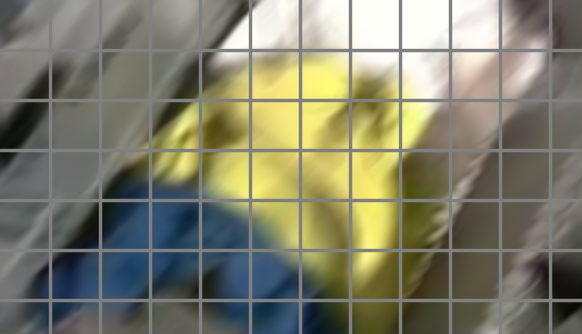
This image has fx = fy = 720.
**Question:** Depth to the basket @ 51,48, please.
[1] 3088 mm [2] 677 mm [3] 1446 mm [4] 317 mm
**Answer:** 4

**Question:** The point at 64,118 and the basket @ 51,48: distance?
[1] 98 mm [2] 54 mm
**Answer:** 2

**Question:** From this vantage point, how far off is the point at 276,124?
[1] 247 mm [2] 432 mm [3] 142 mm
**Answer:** 2

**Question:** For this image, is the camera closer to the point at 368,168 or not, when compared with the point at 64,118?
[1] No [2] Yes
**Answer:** 1

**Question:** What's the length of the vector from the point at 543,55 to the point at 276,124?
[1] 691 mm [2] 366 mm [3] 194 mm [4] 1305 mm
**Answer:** 3

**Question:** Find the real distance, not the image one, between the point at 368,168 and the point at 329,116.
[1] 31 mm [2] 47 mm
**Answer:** 2

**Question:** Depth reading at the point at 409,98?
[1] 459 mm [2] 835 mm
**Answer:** 1

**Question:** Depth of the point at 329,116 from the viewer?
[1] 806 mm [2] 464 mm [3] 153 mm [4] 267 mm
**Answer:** 2

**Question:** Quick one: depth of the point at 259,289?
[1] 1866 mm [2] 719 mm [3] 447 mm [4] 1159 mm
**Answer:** 3

